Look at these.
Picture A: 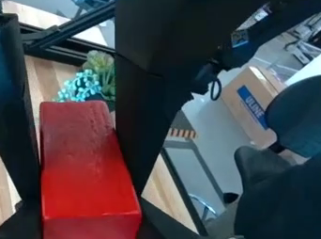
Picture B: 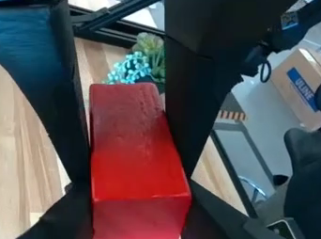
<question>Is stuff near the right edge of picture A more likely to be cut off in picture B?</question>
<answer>Yes.</answer>
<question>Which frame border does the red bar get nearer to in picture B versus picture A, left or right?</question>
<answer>Right.</answer>
